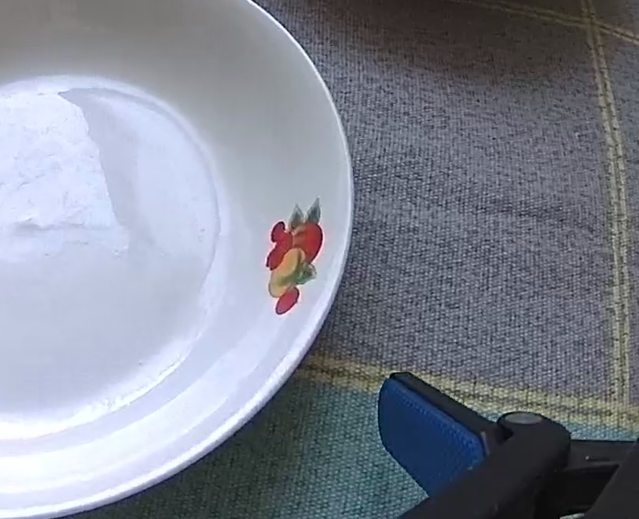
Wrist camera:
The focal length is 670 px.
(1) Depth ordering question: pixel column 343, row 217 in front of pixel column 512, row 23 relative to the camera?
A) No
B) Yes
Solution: B
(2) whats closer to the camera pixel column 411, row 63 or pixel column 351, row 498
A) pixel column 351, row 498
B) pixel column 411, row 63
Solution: A
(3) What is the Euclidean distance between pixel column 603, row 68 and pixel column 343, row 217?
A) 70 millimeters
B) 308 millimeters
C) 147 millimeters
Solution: C
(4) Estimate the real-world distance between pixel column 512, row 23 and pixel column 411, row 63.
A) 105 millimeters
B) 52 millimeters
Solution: B
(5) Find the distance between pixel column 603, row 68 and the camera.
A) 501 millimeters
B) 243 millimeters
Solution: B
